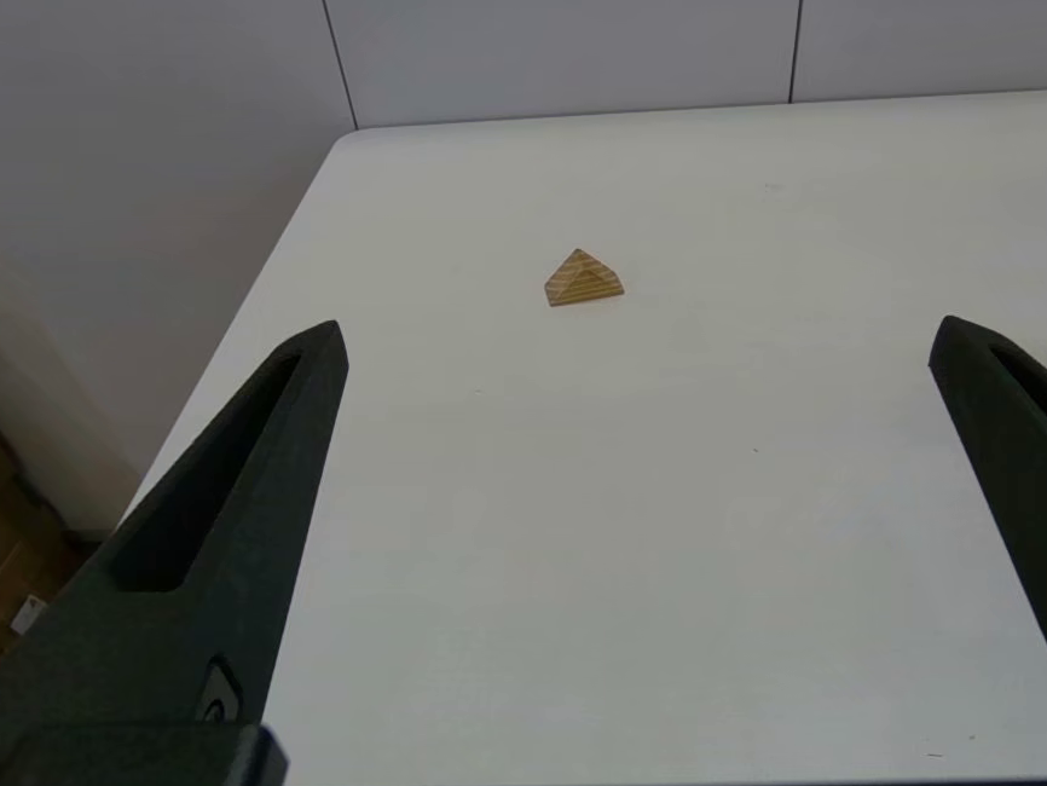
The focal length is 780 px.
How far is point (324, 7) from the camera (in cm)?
65.2
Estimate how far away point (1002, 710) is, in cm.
29.1
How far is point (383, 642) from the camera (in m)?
0.32
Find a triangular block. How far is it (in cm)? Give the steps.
Location: (584, 279)
Opposite edges: (548, 280), (610, 270)
Span in pixels = sqrt((610 - 548)**2 + (280 - 270)**2) = 63 px
Physical span ~ 4.0 cm
Depth = focal length * physical span / span in pixels = 780 * 4.0 / 63 = 49.5 cm
